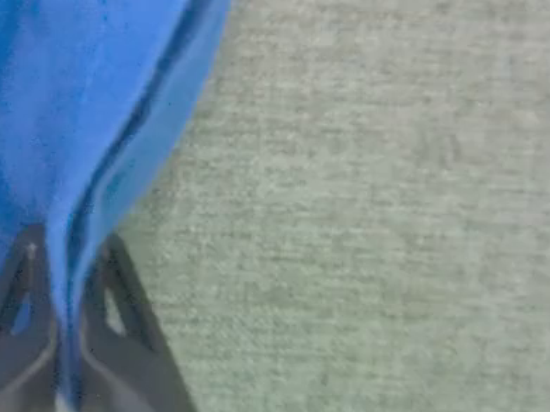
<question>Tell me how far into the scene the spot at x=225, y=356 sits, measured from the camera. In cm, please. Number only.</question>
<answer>10.6</answer>
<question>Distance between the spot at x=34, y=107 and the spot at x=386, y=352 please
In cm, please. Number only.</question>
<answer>6.4</answer>
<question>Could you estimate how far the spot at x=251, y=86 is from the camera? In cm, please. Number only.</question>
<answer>10.2</answer>
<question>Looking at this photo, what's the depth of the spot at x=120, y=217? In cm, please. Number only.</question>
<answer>9.6</answer>
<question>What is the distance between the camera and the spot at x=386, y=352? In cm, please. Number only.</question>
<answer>11.2</answer>
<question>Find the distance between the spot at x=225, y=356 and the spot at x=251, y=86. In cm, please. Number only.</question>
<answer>4.0</answer>
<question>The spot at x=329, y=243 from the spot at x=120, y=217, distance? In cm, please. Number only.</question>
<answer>3.1</answer>
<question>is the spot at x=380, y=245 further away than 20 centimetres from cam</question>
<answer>no</answer>
